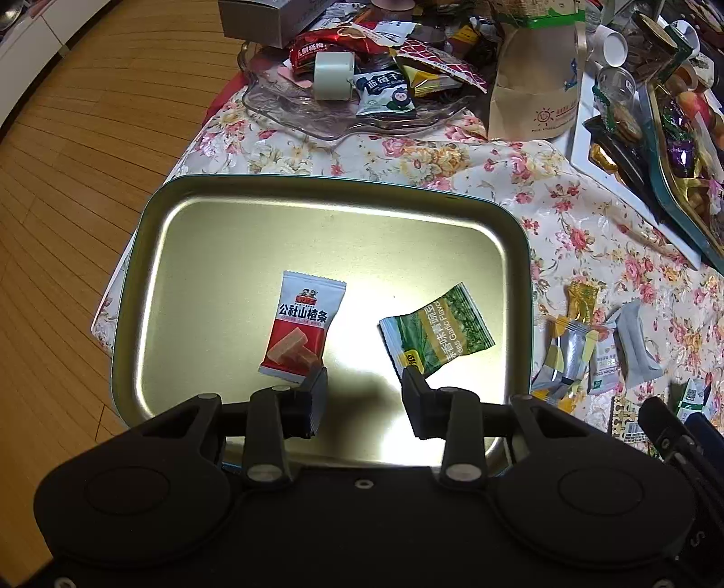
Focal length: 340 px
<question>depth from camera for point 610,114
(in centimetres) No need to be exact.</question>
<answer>24 cm.</answer>
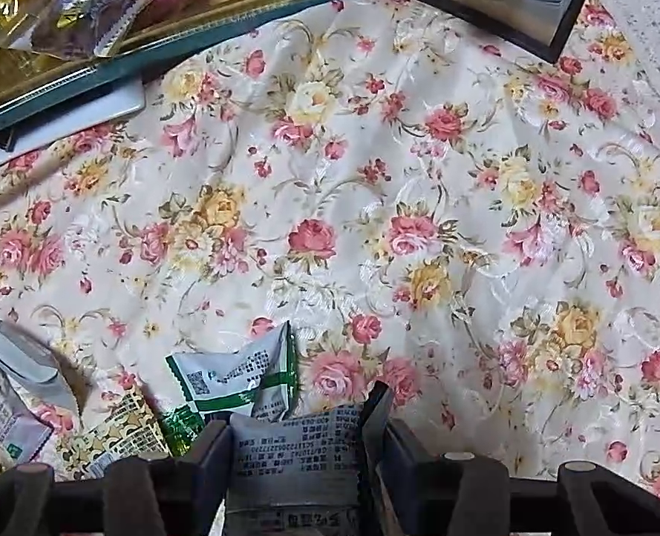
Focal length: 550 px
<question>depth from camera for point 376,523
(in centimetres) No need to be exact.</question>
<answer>12 cm.</answer>
